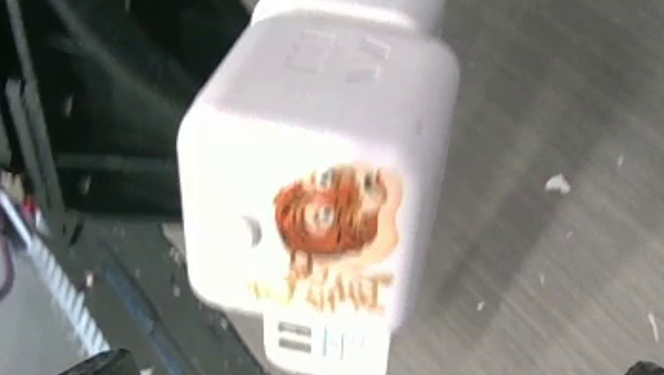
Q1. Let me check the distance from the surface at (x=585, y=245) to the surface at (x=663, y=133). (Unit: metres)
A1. about 0.05 m

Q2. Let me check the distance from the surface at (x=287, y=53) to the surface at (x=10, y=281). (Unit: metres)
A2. about 0.52 m

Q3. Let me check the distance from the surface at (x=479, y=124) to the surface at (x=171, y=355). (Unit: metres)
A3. about 0.26 m

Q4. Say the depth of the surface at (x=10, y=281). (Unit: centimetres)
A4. about 65 cm

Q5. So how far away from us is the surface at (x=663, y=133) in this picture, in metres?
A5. about 0.28 m

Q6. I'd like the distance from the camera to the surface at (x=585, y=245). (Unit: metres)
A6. about 0.30 m

